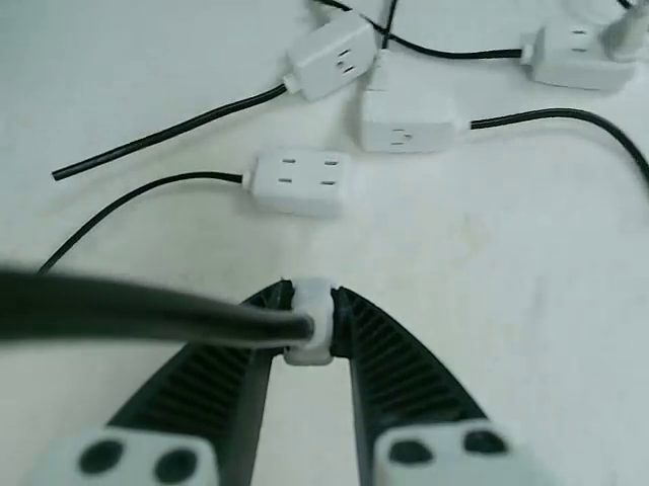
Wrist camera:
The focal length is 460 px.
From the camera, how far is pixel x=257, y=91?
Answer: 27.5 cm
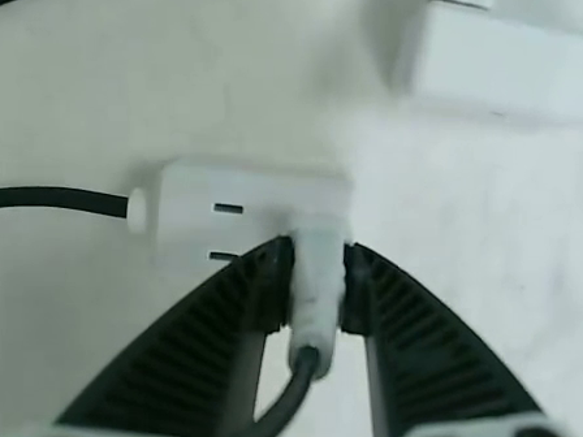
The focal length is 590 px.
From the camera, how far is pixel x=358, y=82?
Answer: 14.3 cm
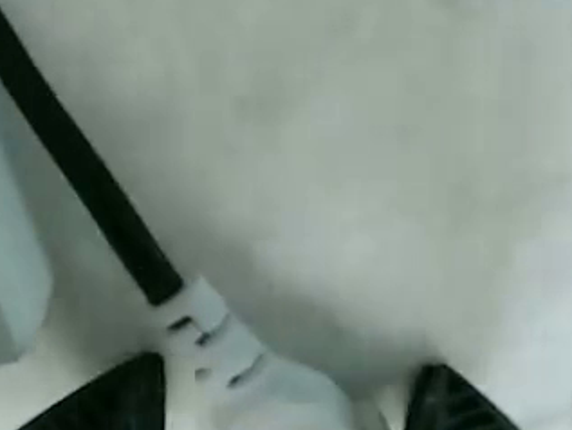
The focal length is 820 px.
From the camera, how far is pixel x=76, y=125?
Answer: 9.8 cm
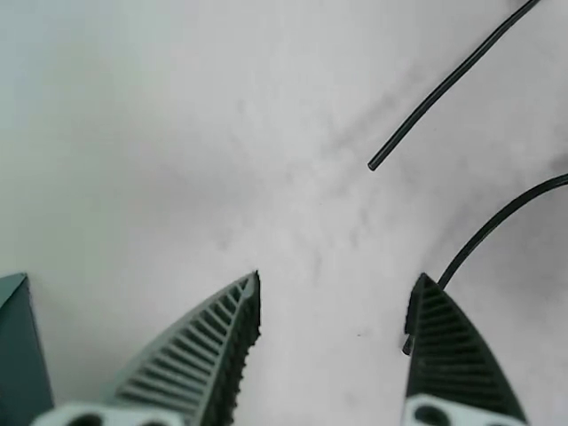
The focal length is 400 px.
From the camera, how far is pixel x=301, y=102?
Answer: 20.0 cm
